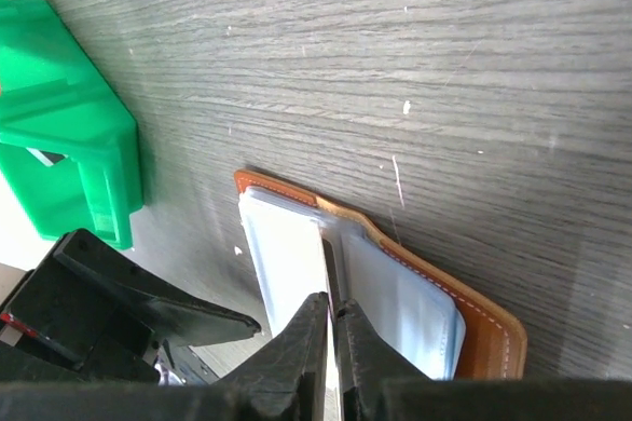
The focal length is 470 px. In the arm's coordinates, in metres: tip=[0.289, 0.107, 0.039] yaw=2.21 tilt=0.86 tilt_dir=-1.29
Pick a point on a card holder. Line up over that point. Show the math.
Card holder: pixel (442, 324)
Spot straight below the gripper: (381, 274)
Error right in the image ≈ 0.028 m
Error up in the image ≈ -0.002 m
Image right, in the arm's axes = (cos(yaw), sin(yaw)) = (cos(2.21), sin(2.21)) = (-0.597, 0.803)
Image up, in the arm's axes = (-sin(yaw), cos(yaw)) = (-0.803, -0.597)
Move = error right × image right + error up × image up = 0.028 × (-0.597, 0.803) + (-0.002) × (-0.803, -0.597) = (-0.015, 0.024) m
Goal = tip + move = (0.289, 0.107) + (-0.015, 0.024) = (0.274, 0.131) m
Distance to move = √((-0.015)² + 0.024²) = 0.028 m
Lined up before moving (within 0.02 m)? 0.028 ≥ 0.02, so no
